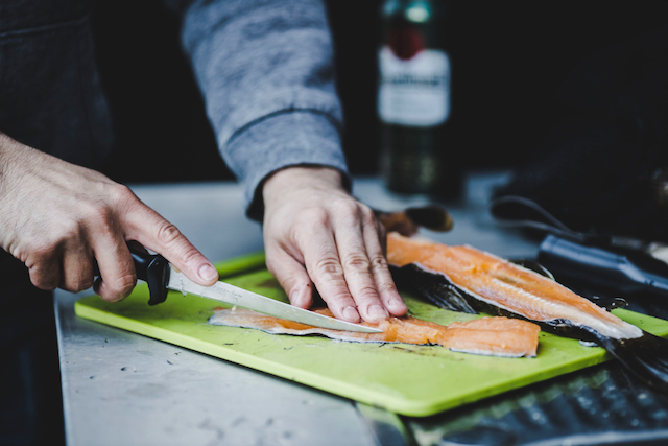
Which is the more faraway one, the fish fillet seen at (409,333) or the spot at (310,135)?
The spot at (310,135)
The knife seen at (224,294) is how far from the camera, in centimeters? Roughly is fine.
About 62 centimeters
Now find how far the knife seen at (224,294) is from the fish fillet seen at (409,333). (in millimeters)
About 147 millimeters
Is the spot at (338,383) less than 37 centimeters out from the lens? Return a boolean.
False
